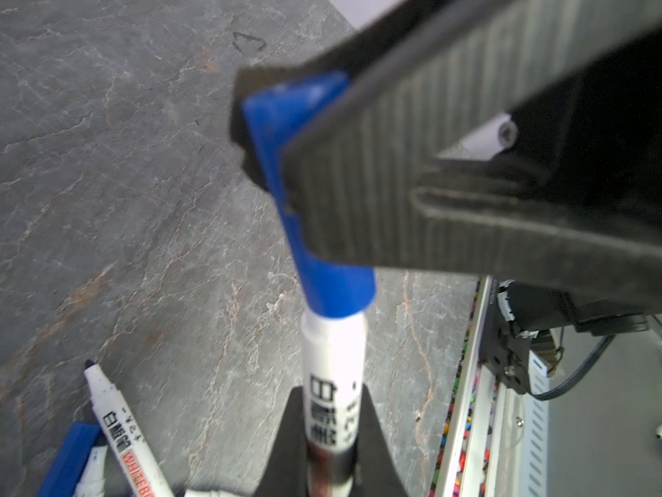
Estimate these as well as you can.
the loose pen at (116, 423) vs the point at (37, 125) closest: loose pen at (116, 423)
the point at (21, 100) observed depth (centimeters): 19.4
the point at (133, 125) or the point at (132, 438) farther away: point at (133, 125)
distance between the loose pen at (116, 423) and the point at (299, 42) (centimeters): 43.5
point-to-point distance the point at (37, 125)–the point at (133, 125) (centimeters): 5.9
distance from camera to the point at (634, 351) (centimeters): 53.4
